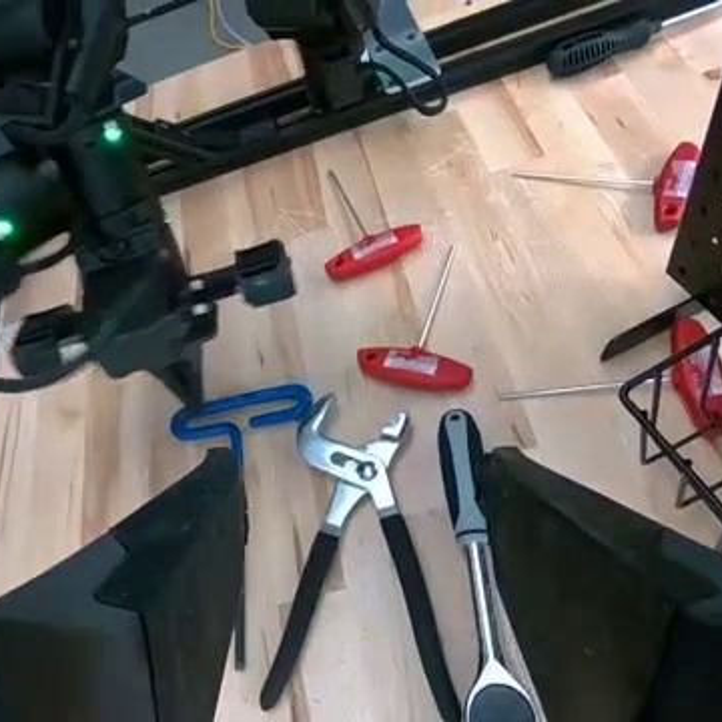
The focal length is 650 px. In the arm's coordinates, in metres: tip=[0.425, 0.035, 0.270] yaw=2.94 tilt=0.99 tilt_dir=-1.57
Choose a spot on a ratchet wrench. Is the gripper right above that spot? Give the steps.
Ratchet wrench: pixel (464, 502)
Going straight down, the gripper lands at: (485, 692)
Gap right in the image ≈ 0.004 m
Gap up in the image ≈ 0.096 m
Image right, in the arm's axes = (cos(yaw), sin(yaw)) = (cos(2.94), sin(2.94)) = (-0.980, 0.200)
Image up, in the arm's axes = (-sin(yaw), cos(yaw)) = (-0.200, -0.980)
Move = gap right × image right + gap up × image up = 0.004 × (-0.980, 0.200) + 0.096 × (-0.200, -0.980) = (-0.023, -0.093) m
Goal = tip + move = (0.425, 0.035) + (-0.023, -0.093) = (0.402, -0.058) m
Length of the move = √((-0.023)² + (-0.093)²) = 0.096 m
Lined up (within 0.02 m)? 0.096 ≥ 0.02, so no
